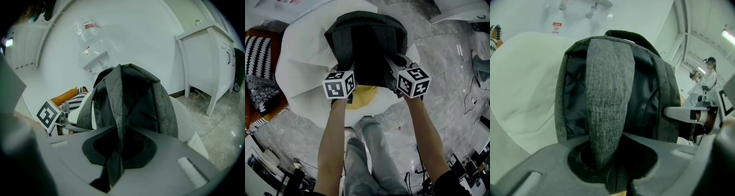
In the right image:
In this image, the surface at (574,40) is behind the surface at (552,69) by roughly 3.0 centimeters.
As far as I can tell, the surface at (666,109) is 13.9 centimeters from the camera.
From the surface at (674,108) to the surface at (661,101) it is 3.6 centimeters.
